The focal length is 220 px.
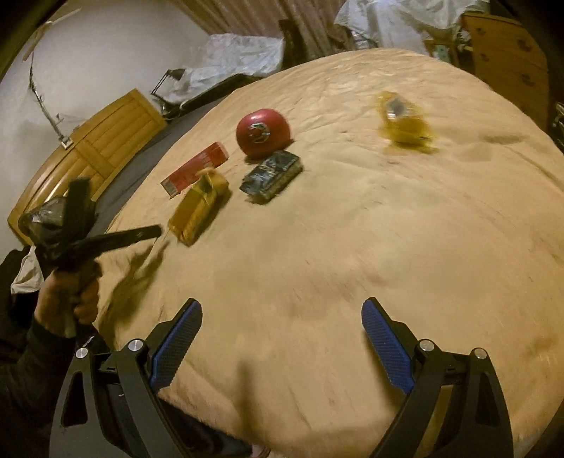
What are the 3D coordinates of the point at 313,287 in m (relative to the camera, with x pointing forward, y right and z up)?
(0.163, 0.025, -0.038)

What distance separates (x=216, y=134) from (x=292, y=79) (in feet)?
1.489

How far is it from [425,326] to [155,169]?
33.59 inches

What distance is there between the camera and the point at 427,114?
230 millimetres

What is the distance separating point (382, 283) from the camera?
0.140 m

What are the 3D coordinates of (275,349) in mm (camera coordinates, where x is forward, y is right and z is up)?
(145, -4, -82)

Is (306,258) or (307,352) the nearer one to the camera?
(307,352)

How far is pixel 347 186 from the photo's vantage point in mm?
212

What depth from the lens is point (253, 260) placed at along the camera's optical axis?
0.206 m

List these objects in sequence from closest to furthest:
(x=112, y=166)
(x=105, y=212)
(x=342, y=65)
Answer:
(x=342, y=65) < (x=105, y=212) < (x=112, y=166)

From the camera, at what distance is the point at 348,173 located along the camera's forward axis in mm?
222

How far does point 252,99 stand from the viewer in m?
0.726

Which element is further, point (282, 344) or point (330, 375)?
point (282, 344)

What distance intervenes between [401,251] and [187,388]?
22.1 centimetres

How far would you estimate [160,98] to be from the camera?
144.8 cm

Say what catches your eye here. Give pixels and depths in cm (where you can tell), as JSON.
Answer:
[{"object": "gold carton", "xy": [197, 208], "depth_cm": 26.5}, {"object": "wooden board", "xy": [88, 155]}]

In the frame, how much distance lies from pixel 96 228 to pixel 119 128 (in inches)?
41.23

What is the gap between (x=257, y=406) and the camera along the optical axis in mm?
123
